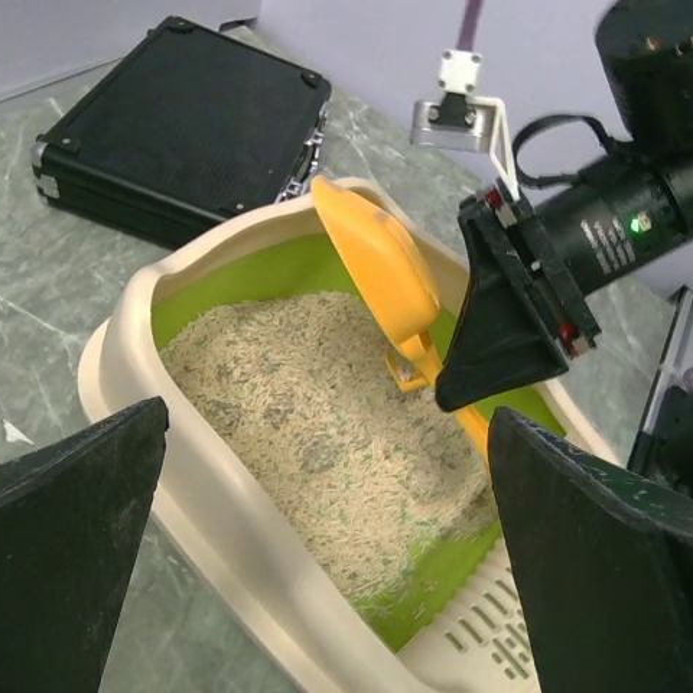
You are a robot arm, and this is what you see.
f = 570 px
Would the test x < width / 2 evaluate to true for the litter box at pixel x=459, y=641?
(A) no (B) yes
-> (A) no
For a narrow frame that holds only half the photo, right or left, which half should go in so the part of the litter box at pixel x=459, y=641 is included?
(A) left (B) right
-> (B) right
